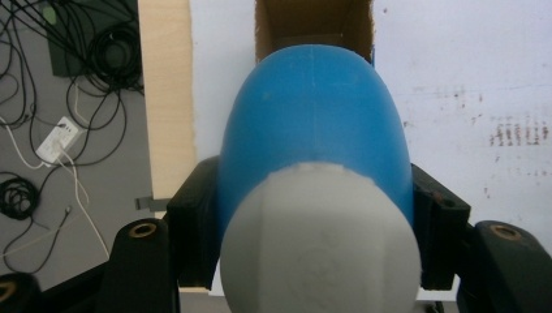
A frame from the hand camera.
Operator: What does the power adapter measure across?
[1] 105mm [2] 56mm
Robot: [1] 105mm
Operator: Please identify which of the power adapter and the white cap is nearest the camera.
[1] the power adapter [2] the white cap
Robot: [2] the white cap
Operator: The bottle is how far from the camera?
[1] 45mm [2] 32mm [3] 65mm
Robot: [3] 65mm
